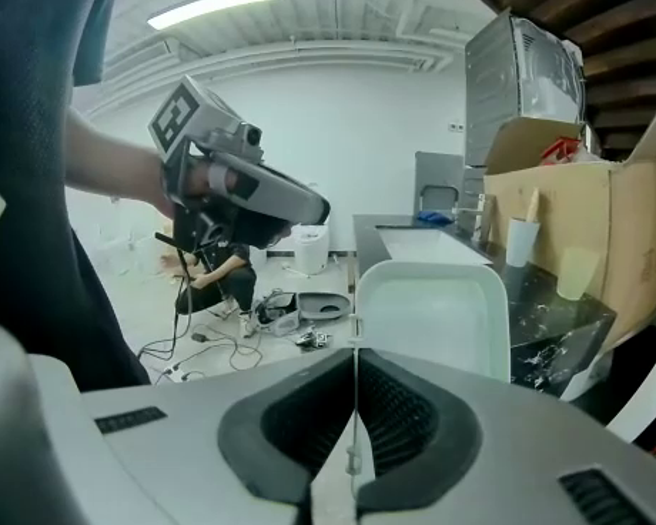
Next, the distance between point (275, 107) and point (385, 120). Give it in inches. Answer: approx. 55.0 inches
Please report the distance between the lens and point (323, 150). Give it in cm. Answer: approx. 246.7 centimeters
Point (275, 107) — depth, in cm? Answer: approx. 232.8 centimeters
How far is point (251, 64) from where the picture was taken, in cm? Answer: approx. 204.0 centimeters
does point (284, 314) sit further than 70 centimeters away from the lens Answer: yes
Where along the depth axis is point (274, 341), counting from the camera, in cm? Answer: approx. 150.2 centimeters
